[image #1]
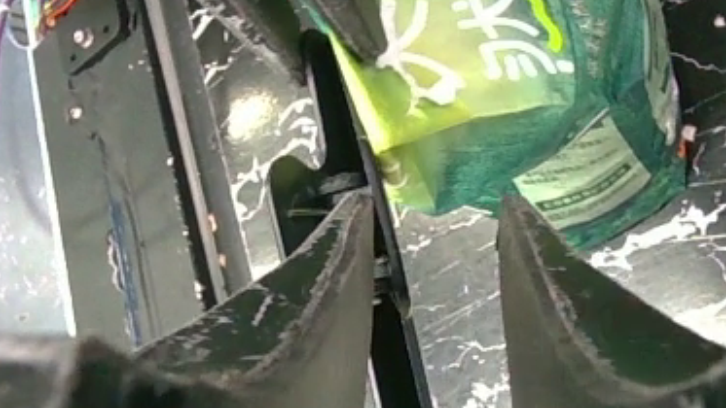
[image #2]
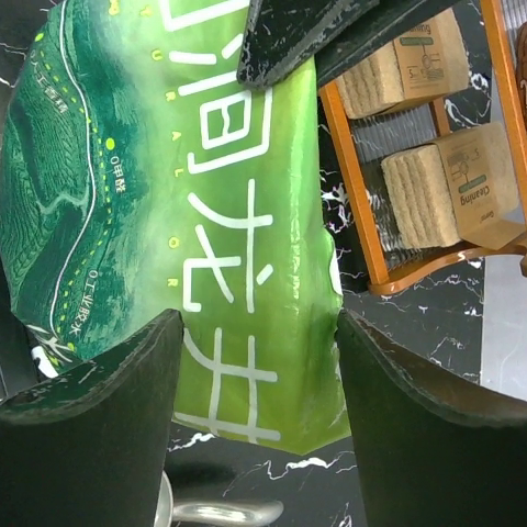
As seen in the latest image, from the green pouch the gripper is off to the right.
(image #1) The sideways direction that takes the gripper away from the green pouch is left.
